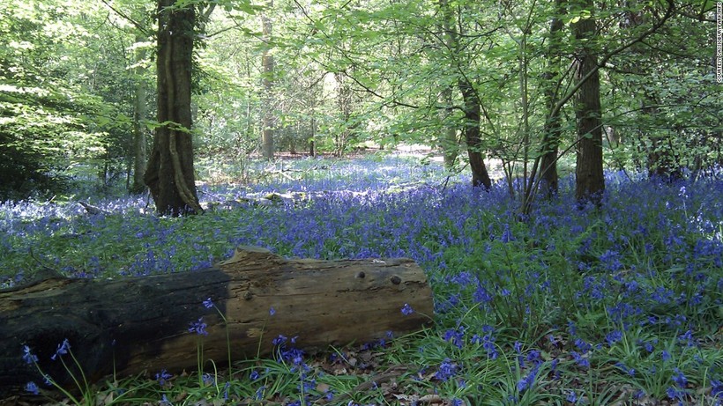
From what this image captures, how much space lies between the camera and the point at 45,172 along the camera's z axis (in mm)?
13242

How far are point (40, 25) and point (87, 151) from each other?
12.5 feet

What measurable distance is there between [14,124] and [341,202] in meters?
7.97

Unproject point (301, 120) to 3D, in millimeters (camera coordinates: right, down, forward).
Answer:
(-3383, -4642, 26562)

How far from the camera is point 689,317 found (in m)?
3.20

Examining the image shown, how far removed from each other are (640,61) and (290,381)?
6.13 m

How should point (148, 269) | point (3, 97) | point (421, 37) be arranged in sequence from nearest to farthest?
point (148, 269) < point (421, 37) < point (3, 97)

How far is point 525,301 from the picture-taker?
333 cm

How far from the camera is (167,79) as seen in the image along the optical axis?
8.25m

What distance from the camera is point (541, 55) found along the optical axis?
5.73 meters

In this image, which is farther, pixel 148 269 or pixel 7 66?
pixel 7 66

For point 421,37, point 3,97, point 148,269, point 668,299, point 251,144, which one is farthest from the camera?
point 251,144

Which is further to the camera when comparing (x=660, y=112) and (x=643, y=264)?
(x=660, y=112)

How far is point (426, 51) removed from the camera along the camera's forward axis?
296 inches

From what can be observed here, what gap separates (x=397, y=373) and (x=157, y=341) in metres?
1.47

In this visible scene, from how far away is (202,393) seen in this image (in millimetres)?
2717

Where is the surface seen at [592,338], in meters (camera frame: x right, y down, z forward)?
(1.47, 0.86, 3.02)

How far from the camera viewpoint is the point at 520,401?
8.03ft

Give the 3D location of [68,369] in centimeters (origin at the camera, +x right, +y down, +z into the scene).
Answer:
(-154, 88, 250)

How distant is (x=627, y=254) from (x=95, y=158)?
1583cm

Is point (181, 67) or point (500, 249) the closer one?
point (500, 249)

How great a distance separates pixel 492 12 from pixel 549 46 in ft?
10.1

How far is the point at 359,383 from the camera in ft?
9.20
